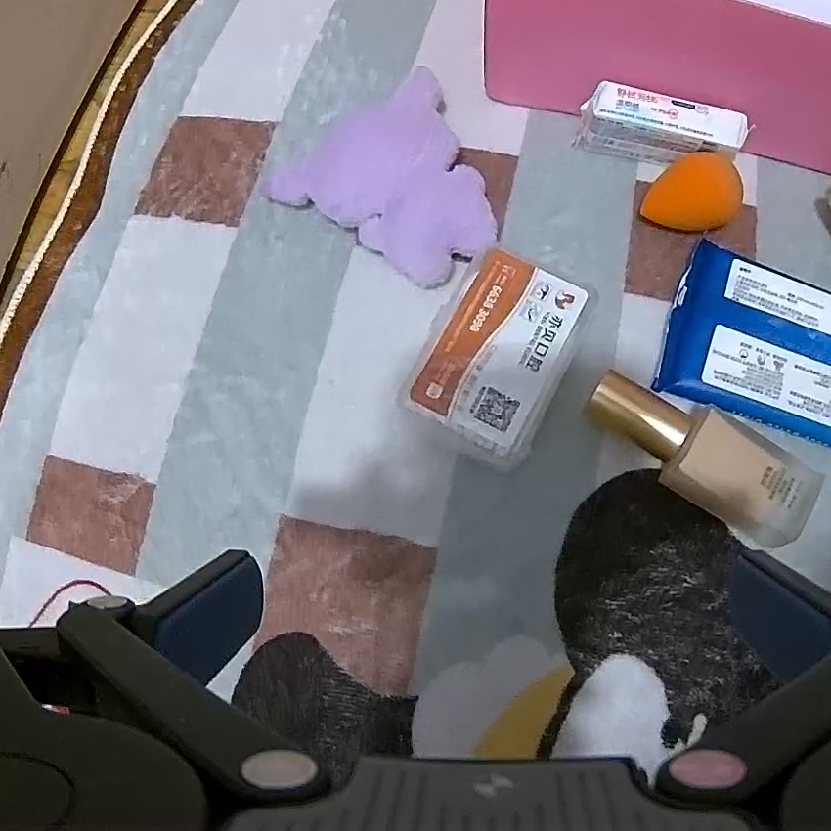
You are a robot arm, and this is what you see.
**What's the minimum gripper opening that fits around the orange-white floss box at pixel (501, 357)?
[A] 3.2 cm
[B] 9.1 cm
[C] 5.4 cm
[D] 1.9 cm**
C

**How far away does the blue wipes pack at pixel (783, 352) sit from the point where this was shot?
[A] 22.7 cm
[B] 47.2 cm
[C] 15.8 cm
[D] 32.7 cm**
D

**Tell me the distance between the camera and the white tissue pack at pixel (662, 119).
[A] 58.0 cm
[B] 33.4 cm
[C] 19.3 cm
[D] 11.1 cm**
B

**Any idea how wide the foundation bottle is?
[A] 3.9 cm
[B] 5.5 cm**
A

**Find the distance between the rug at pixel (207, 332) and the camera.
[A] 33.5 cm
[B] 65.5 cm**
A

